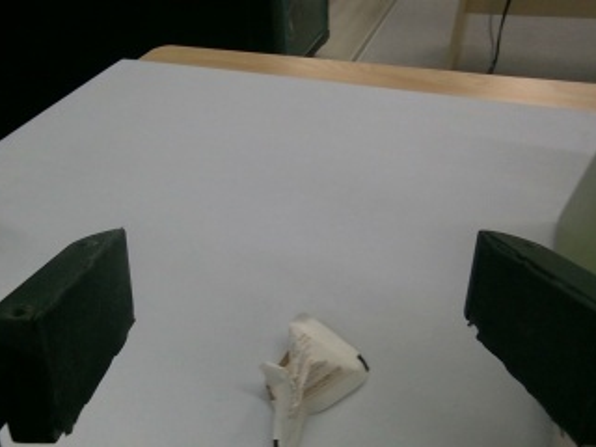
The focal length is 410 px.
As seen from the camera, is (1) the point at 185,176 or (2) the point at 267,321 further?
(1) the point at 185,176

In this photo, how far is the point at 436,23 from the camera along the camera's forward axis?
2.185 m

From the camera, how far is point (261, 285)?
0.843ft

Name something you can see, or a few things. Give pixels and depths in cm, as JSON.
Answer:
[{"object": "table", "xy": [291, 168], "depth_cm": 33.9}]

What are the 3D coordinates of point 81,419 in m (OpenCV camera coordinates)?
(-0.114, 0.103, 0.203)

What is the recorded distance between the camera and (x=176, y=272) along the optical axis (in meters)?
0.267

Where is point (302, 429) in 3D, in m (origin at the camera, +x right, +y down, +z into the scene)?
(0.002, 0.100, 0.197)

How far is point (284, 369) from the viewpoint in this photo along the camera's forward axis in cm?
19.7

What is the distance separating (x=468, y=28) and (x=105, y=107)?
2.045 m

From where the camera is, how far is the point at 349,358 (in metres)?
0.211

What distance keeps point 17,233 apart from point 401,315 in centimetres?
29.1

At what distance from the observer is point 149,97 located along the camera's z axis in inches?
17.51

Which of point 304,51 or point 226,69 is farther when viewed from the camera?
point 304,51

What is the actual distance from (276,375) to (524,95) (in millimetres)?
380

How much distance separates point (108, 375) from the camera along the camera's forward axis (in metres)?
0.219

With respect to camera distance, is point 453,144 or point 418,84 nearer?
point 453,144

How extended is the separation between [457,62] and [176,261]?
169.0 centimetres

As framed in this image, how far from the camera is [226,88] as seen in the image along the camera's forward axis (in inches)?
17.63
